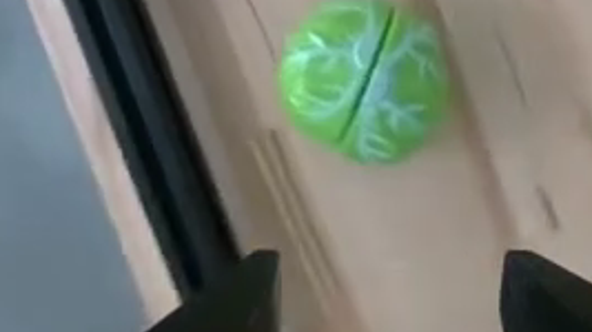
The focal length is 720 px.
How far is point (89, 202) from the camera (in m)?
1.235
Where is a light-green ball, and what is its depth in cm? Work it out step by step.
Position in the image: (362, 65)
Opposite edges: (291, 37), (441, 119)
Size in pixels = √((441 - 291)² + (119 - 37)²) = 171 px
Real size ≈ 5.0 cm
Distance = focal length · real size / size in pixels = 720 · 5.0 / 171 = 21.1 cm
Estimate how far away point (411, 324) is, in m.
0.245
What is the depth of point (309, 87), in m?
0.207
